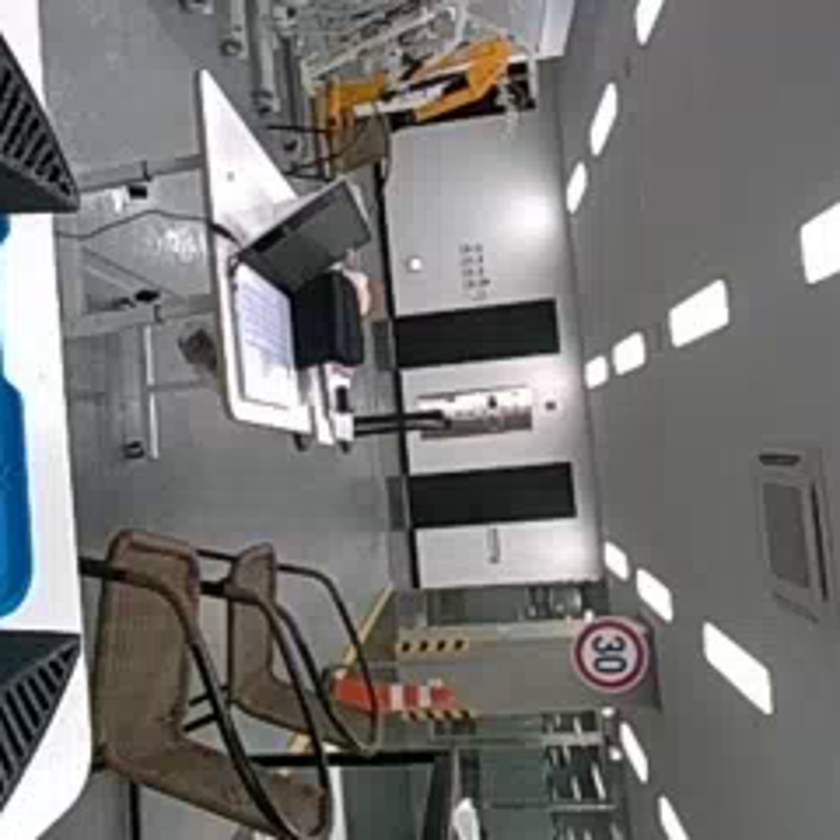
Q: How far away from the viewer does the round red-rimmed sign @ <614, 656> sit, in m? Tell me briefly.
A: I'd estimate 4.75 m.
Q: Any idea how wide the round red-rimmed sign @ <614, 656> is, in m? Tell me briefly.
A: 0.46 m
